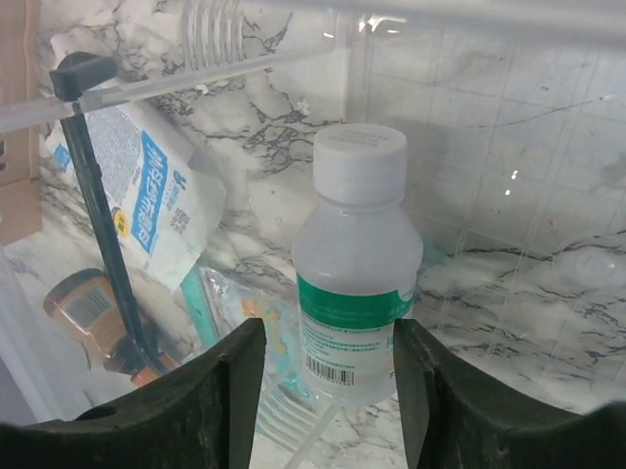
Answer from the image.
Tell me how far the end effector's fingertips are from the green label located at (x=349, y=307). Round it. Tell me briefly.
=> About 0.01m.
